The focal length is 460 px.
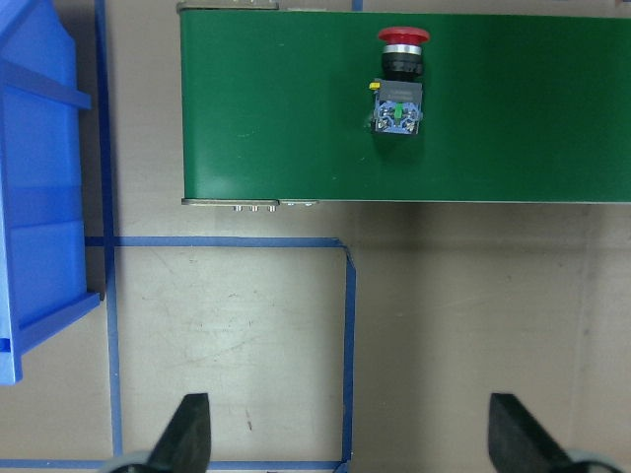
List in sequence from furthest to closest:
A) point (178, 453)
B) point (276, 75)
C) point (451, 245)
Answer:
point (451, 245)
point (276, 75)
point (178, 453)

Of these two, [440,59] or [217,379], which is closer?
[440,59]

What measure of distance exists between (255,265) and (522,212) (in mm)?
272

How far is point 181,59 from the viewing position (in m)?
0.369

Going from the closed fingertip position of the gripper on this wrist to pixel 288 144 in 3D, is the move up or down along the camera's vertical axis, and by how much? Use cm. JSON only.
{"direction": "up", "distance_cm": 13.5}

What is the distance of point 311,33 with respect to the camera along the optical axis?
1.203 feet

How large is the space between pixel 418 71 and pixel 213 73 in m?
0.165

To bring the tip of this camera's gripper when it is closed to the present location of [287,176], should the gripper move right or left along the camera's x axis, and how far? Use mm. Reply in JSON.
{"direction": "left", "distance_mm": 38}

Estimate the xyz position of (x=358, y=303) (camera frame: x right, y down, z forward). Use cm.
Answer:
(4.1, 6.6, 46.6)

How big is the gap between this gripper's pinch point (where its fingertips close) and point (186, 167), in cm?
27.4

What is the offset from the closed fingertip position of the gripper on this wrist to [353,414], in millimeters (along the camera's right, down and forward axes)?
(25, 127, 320)

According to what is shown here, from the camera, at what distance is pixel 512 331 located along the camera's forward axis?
1.551 feet

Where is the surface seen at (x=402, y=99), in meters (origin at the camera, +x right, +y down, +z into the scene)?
(0.066, -0.109, 0.358)

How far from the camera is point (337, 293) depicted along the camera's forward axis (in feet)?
1.523

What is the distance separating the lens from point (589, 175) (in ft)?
1.266

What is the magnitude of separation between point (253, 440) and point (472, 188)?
337 mm

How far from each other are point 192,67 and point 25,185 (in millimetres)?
158

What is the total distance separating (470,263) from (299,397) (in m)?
0.224

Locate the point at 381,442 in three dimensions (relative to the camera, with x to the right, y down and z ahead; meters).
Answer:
(0.067, 0.217, 0.485)

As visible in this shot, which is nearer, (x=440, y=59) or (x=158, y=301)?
(x=440, y=59)

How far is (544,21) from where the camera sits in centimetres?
37.0

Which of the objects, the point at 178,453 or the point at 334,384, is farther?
the point at 334,384

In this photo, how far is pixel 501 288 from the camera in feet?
1.531

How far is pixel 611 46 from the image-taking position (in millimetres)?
373

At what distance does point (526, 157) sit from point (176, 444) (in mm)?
362

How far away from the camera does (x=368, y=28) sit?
1.203 feet

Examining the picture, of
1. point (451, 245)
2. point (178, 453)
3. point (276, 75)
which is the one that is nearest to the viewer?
point (178, 453)
